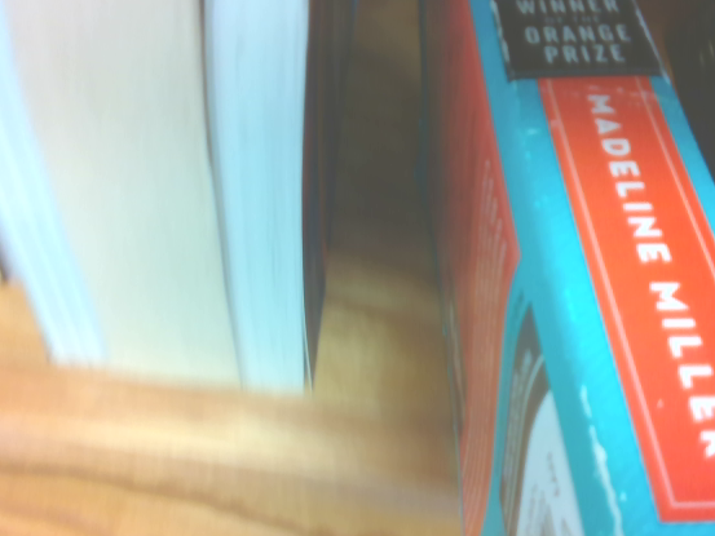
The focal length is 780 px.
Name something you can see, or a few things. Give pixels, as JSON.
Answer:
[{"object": "wooden shelf board", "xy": [202, 484]}]

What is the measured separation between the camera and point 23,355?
0.232m

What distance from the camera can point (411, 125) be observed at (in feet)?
1.064

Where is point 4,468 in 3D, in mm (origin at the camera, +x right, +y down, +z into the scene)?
(-96, 55, 215)

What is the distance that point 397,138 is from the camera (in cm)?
31.8

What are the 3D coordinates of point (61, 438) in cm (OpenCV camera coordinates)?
(-8.3, 4.8, 22.1)

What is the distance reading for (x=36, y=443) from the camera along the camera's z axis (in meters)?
0.219

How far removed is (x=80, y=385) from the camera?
22.9cm

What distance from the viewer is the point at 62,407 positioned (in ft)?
0.740

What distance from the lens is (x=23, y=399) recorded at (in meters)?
0.225

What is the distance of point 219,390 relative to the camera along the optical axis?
0.235 metres
